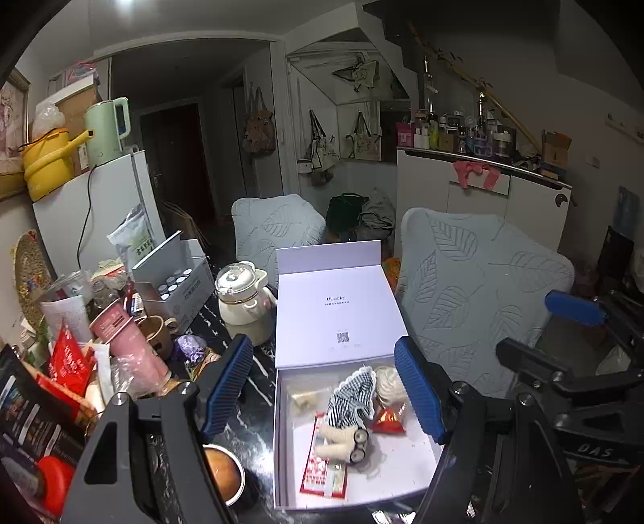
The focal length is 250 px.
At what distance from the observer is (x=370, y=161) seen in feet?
6.64

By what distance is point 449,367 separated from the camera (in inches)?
20.46

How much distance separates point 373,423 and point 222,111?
350.0 cm

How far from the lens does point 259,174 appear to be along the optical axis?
227.8 centimetres

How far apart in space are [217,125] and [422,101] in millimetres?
2628

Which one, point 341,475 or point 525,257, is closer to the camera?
point 341,475

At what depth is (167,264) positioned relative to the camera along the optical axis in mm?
551

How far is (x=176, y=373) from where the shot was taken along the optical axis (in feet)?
1.36

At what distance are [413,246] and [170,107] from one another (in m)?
3.76

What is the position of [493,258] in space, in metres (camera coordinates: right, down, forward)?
(0.395, -0.032, 0.465)

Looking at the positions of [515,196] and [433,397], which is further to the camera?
[515,196]

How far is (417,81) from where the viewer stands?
1.37 meters

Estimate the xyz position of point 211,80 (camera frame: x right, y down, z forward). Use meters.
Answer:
(-1.335, -2.348, 2.126)

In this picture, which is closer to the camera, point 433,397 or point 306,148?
point 433,397

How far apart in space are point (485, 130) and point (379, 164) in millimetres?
997

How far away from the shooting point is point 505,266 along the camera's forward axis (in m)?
0.44

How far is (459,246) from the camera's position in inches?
20.28

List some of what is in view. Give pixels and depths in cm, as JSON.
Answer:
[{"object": "dark marbled counter", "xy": [257, 407], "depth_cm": 36.1}, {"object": "shallow white rectangular cardboard box", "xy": [283, 443], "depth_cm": 29.3}, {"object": "red printed packet", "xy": [324, 472], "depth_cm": 25.3}]
